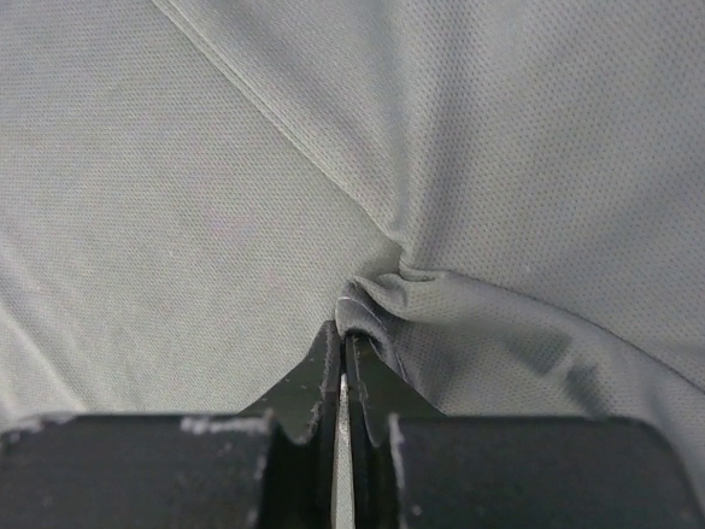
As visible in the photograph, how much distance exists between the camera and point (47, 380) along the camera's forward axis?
19.5 cm

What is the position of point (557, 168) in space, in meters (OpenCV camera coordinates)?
(0.056, -0.026, 0.129)

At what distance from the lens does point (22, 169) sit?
0.558 ft

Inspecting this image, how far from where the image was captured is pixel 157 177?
0.515ft

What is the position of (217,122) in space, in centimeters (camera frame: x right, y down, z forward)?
(-4.2, -4.4, 14.7)

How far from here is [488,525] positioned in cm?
2.9

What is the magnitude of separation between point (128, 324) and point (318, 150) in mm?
100

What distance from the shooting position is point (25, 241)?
179mm

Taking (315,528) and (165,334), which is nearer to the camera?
(315,528)

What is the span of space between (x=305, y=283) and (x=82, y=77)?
0.101m

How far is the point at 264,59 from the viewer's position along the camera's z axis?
13.8cm

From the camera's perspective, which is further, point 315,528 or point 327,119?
point 327,119

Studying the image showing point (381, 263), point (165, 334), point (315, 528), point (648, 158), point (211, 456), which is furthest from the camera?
point (165, 334)

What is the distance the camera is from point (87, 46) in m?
0.151

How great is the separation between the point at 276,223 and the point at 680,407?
13.2 cm

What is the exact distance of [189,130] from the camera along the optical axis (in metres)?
0.150

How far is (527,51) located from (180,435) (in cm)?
12.6

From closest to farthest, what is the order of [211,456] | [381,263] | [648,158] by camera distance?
[211,456] → [648,158] → [381,263]

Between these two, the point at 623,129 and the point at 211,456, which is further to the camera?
the point at 623,129

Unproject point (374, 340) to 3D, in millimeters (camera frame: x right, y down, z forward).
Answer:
(6, 22, 138)

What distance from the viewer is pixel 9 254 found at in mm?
182

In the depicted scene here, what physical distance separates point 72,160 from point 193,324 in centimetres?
7.1

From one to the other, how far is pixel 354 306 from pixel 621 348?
0.079 metres
